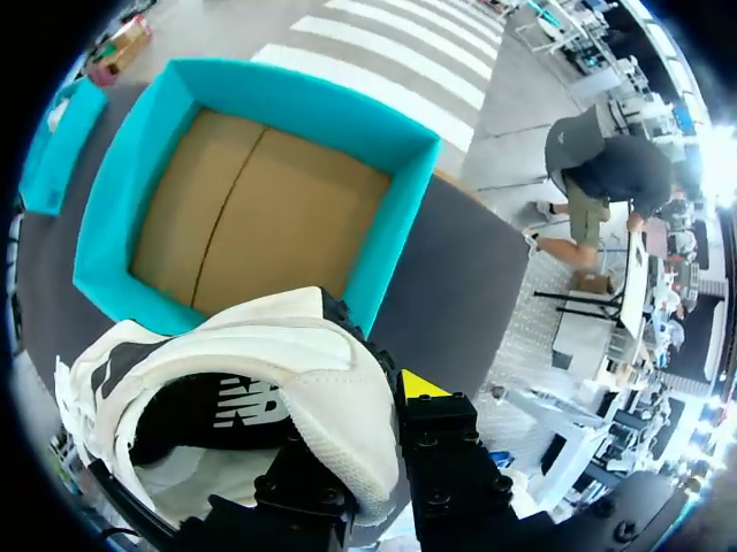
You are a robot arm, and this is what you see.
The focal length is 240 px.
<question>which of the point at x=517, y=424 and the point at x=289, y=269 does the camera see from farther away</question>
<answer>The point at x=517, y=424.</answer>
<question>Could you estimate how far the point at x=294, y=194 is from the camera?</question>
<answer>296 mm.</answer>
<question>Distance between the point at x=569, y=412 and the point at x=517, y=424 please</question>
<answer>595 mm.</answer>
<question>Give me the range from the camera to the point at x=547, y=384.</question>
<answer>1646 mm.</answer>
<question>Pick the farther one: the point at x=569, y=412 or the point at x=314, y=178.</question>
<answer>The point at x=569, y=412.</answer>
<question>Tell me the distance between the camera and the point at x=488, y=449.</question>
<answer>1519 mm.</answer>
